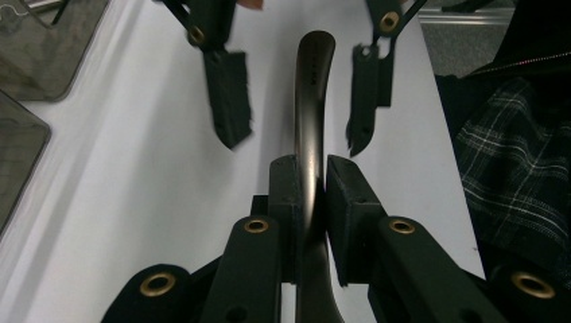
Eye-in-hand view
Comparing the plaid garment at pixel (517, 147) and the point at (536, 43), the smaller distance from the camera belongs to the plaid garment at pixel (517, 147).
Comparing the point at (107, 250) and the long metal utensil at pixel (313, 86), the smaller distance from the camera belongs to the long metal utensil at pixel (313, 86).
Comparing the point at (232, 209) and the point at (361, 300), the smaller distance from the camera belongs to the point at (361, 300).
Comparing the point at (105, 76) and the point at (482, 38), the smaller distance from the camera belongs to the point at (105, 76).
The distance between the lens and the point at (135, 167) is 183mm.
From the long metal utensil at pixel (313, 86) to the point at (107, 250) it is 142mm.
